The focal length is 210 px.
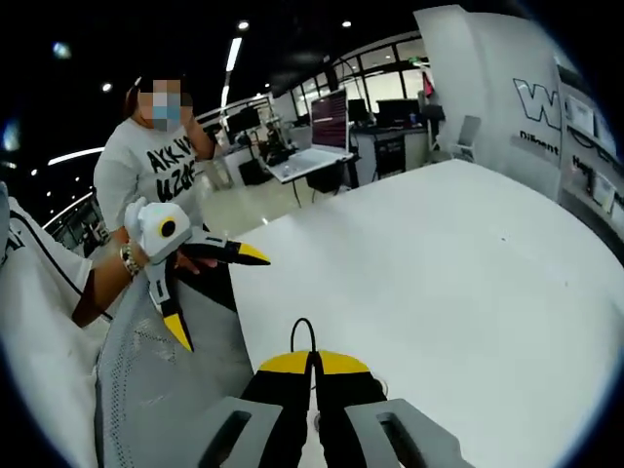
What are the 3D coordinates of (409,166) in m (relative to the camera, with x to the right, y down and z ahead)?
(1.054, -0.922, 1.999)

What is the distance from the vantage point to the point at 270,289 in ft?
1.260

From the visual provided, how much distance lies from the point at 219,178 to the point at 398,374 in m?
4.655

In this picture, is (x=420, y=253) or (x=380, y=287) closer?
(x=380, y=287)

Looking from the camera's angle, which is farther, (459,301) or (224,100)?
(224,100)

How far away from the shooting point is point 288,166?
28.55 inches

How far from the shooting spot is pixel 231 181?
138.52 inches

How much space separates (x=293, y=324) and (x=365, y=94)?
3.946 m

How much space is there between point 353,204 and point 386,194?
0.391ft

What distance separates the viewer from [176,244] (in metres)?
0.216

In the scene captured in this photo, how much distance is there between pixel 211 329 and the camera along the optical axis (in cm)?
28.8

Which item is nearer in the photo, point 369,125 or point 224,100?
point 369,125

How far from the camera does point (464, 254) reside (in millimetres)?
338

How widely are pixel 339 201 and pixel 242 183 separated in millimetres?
3342

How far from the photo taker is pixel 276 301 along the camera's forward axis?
0.356 meters

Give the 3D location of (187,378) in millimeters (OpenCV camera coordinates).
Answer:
(-158, 162, 183)

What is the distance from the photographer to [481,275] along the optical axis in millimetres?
288
